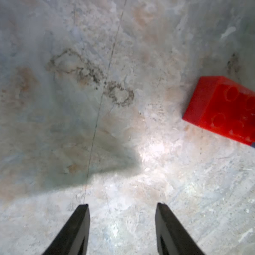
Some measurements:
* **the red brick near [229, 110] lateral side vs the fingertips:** right
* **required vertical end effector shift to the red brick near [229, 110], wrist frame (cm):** up 6
